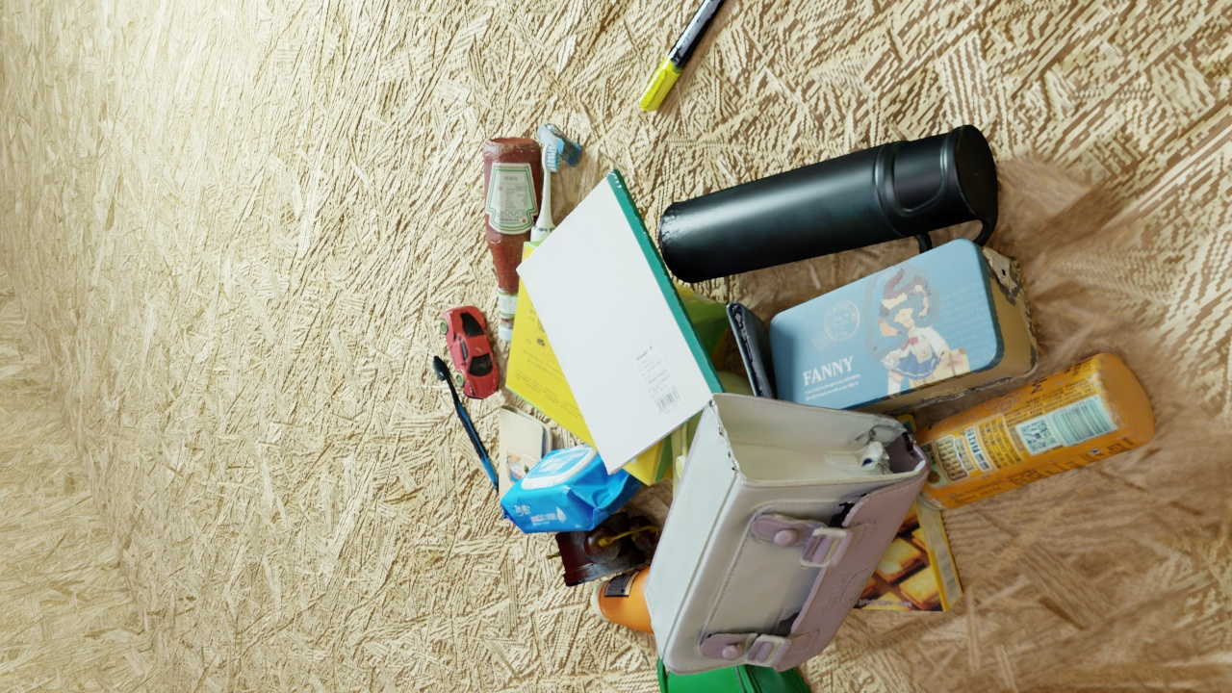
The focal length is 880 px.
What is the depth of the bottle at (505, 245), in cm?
88.9
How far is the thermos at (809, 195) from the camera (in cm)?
63.4
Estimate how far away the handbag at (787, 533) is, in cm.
60.4
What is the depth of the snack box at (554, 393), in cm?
80.4
